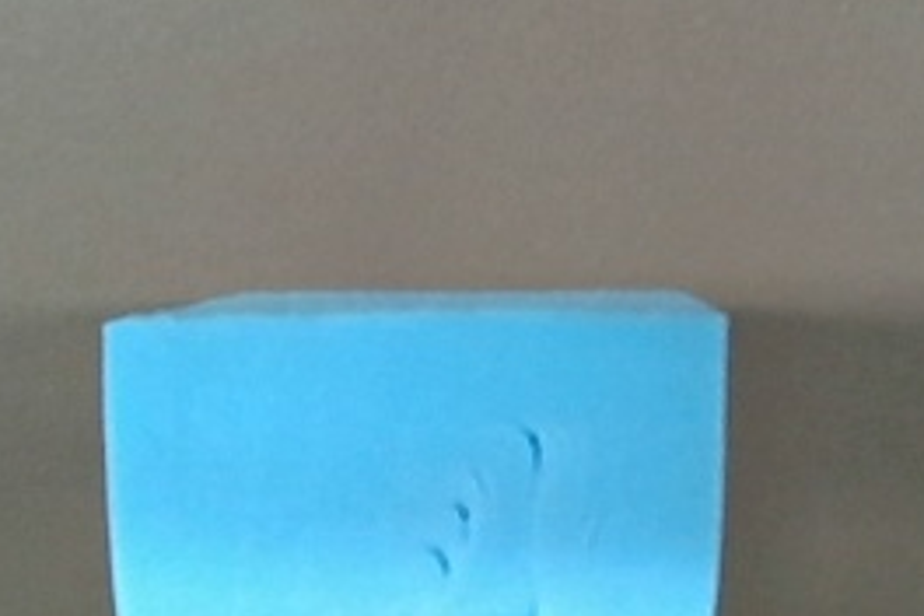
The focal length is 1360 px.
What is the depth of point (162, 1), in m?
0.204
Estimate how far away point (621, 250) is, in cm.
21.0
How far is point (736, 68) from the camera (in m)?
0.207
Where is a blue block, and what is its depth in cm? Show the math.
Position in the image: (421, 519)
Endpoints: (113, 554), (715, 554)
Size in pixels = 715 - 113 = 602 px
Real size ~ 5.7 cm
Distance = focal length * real size / size in pixels = 1360 * 5.7 / 602 = 12.9 cm
